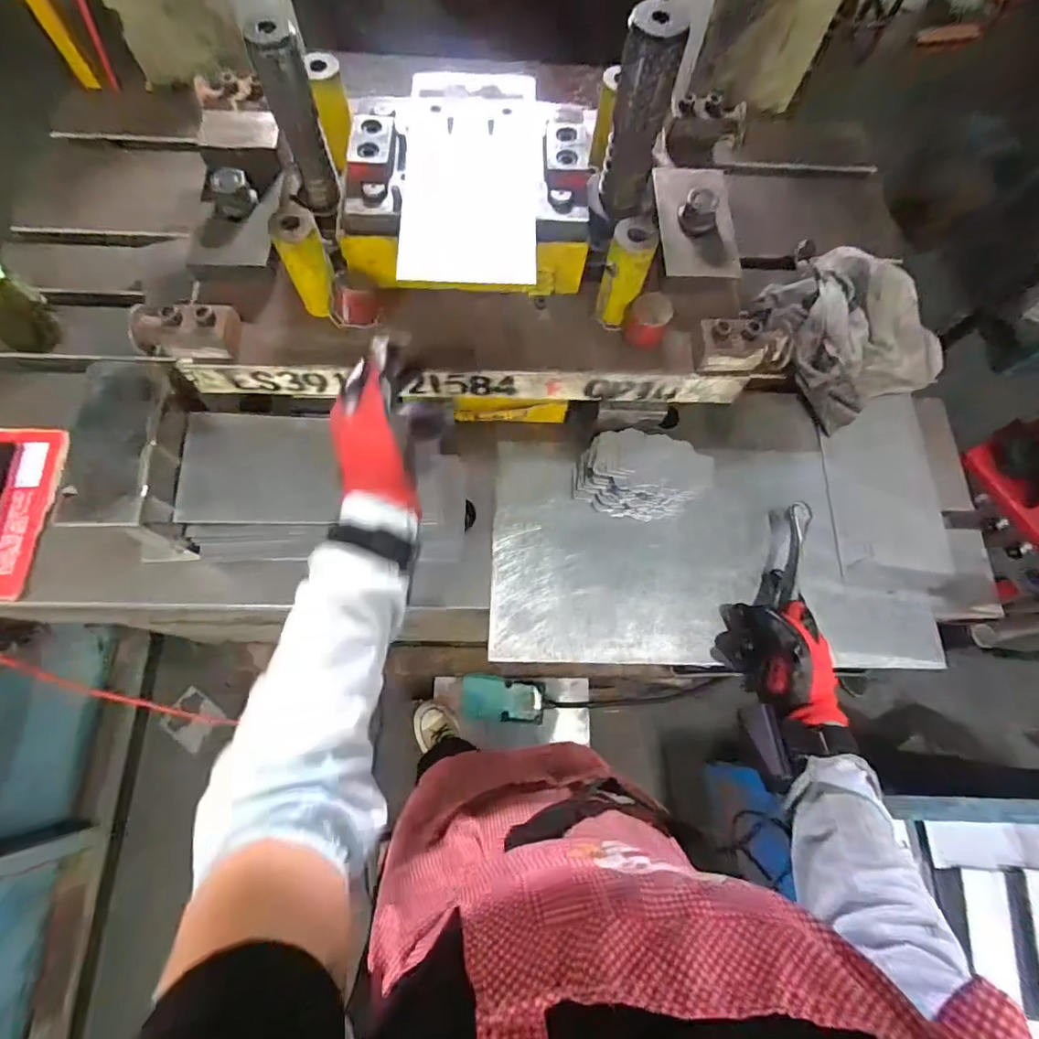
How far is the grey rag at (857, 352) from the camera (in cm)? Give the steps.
Opposite edges: (812, 256), (883, 397)
True size ≈ 20.3 cm
Size in the image = √((883 − 812)² + (397 − 256)²) = 158 px
Focal length ≈ 520 px
Depth = focal length × true size ÷ size in the image = 520 × 20.3 ÷ 158 = 66.8 cm
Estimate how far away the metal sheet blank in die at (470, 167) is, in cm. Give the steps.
Opposite edges: (478, 74), (465, 286)
True size ≈ 19.9 cm
Size in the image = √((478 − 465)² + (286 − 74)²) = 212 px
Depth = focal length × true size ÷ size in the image = 520 × 19.9 ÷ 212 = 48.8 cm
